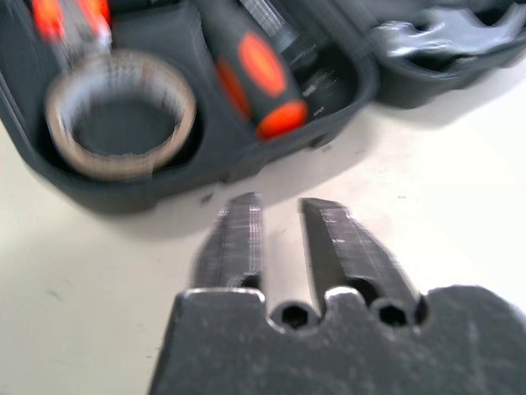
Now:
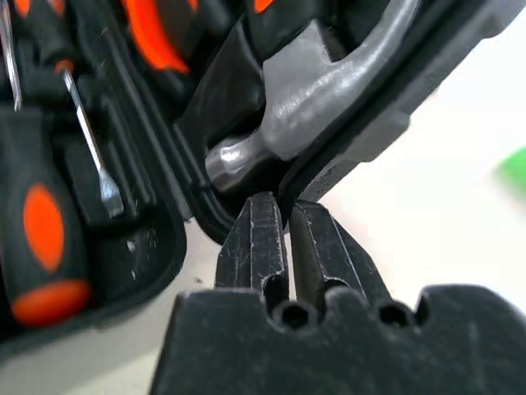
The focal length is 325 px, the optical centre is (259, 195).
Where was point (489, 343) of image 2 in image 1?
on the gripper
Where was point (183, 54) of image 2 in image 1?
out of view
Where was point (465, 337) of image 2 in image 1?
on the gripper
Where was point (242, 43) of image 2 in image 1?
out of view
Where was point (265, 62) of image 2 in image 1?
out of view
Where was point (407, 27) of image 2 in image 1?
out of view
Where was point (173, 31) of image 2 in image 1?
out of view
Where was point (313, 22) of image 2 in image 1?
out of view
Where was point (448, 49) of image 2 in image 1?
out of view
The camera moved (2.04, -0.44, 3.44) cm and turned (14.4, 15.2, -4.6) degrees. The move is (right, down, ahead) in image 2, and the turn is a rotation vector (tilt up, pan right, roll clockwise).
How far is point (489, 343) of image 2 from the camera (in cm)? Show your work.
In image 1: it moves with the camera, so can't triangulate
Estimated depth ≈ 5.1 cm
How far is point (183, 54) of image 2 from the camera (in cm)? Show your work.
In image 1: out of view, so can't triangulate
Estimated depth ≈ 15.3 cm
